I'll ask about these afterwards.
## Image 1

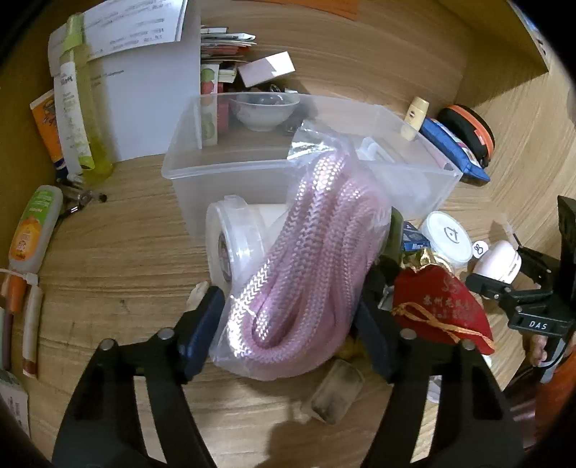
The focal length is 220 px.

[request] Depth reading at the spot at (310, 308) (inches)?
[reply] 3.4
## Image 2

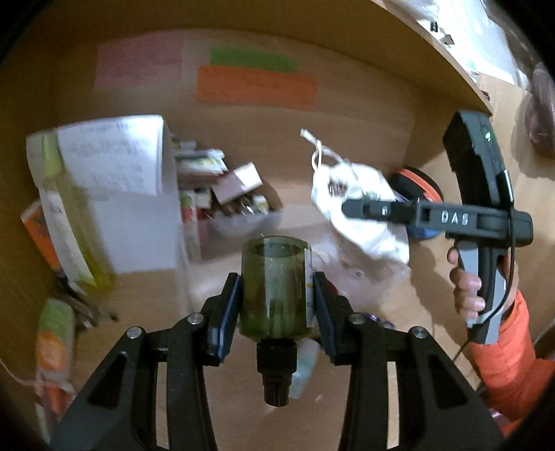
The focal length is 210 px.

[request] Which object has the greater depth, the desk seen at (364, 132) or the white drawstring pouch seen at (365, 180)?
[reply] desk
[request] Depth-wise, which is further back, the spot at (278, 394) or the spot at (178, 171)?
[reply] spot at (178, 171)
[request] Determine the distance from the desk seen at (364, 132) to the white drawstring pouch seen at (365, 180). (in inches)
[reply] 12.6
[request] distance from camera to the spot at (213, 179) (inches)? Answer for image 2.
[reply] 10.3
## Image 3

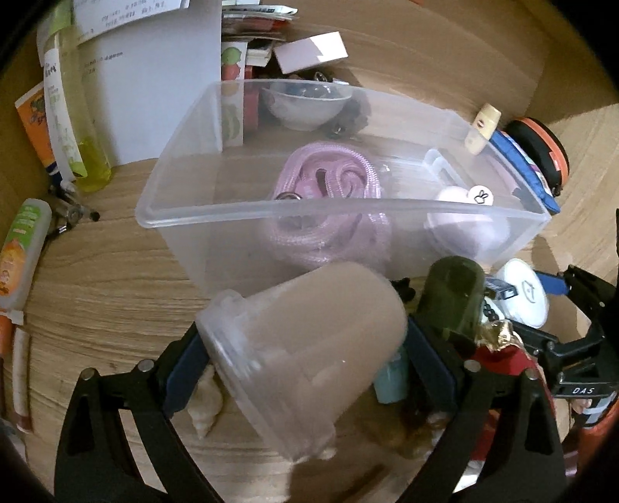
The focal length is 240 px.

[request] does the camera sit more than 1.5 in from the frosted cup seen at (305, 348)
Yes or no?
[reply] yes
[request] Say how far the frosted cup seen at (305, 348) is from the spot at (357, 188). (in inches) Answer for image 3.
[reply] 4.9
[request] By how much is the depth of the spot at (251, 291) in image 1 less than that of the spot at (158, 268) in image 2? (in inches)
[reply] 7.4
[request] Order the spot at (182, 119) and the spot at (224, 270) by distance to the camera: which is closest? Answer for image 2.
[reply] spot at (224, 270)
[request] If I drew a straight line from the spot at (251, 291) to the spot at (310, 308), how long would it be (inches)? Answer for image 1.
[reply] 1.0
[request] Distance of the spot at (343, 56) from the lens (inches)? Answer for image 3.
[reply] 7.3
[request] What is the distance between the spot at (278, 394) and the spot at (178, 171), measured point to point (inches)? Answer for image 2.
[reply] 9.4
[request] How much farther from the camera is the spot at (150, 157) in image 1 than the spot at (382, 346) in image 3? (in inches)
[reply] 5.9
